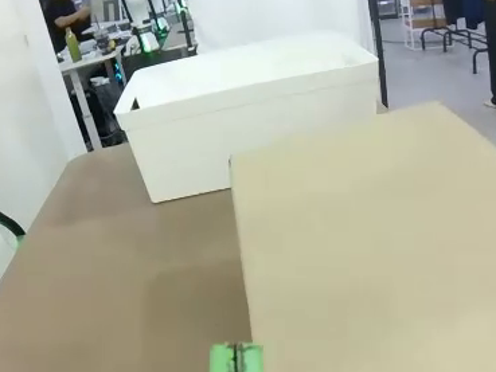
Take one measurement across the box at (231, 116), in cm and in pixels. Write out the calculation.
Physical size ≈ 33.1 cm
Edges: (131, 142), (377, 80)
Apparent size = √((377 − 131)² + (142 − 80)²) = 254 px
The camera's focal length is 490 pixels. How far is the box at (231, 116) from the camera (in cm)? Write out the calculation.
Distance = focal length × physical size ÷ apparent size = 490 × 33.1 ÷ 254 = 63.9 cm
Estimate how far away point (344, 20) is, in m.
1.841
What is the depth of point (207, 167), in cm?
65.2
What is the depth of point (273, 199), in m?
0.373
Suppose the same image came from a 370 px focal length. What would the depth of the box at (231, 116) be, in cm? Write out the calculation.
Distance = focal length × physical size ÷ apparent size = 370 × 33.1 ÷ 254 = 48.2 cm
